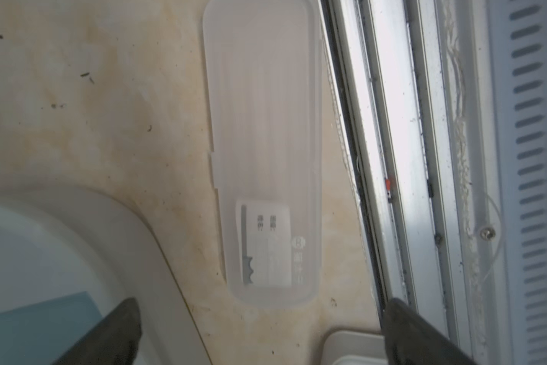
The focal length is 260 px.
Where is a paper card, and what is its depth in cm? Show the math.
Pixel: (266, 243)
Edges: (263, 201), (266, 288)
Size in pixels = sqrt((266 - 263)**2 + (288 - 201)**2) = 87 px
Physical size ~ 6.6 cm
Distance = focal length * physical size / size in pixels = 260 * 6.6 / 87 = 19.7 cm
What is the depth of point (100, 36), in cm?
17.8
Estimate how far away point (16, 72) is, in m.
0.186
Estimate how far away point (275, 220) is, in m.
0.191
